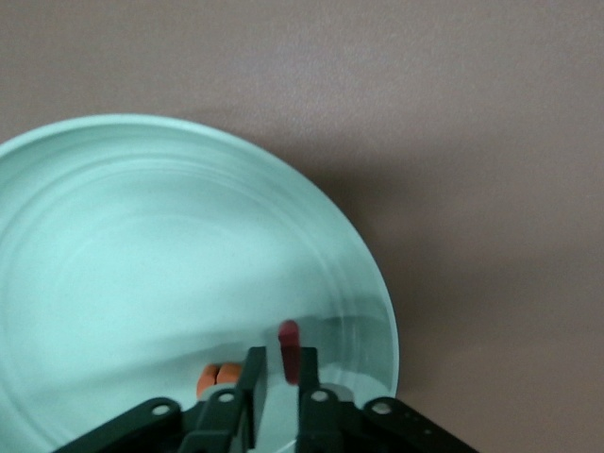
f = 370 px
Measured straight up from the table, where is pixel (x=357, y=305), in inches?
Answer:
0.6 inches
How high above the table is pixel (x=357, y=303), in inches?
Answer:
0.6 inches
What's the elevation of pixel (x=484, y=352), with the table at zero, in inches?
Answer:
0.0 inches
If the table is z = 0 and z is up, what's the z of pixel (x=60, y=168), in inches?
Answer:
0.6 inches
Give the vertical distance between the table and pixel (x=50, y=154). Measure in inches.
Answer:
0.7 inches
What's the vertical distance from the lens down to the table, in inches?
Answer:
6.0 inches
